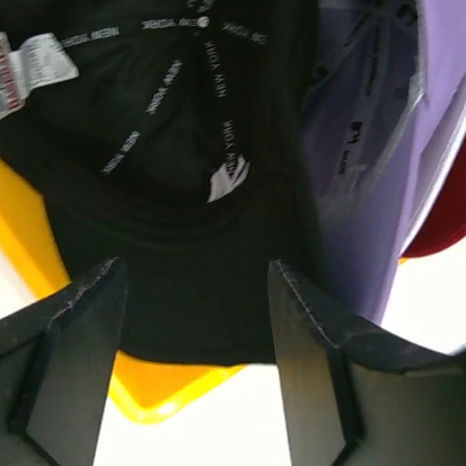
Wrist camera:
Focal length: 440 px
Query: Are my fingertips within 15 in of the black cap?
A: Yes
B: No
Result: A: Yes
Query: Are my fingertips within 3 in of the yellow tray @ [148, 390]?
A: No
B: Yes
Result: A: No
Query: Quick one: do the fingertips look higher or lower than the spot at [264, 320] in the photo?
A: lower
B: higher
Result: B: higher
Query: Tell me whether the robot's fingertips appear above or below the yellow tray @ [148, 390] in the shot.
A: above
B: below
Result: A: above
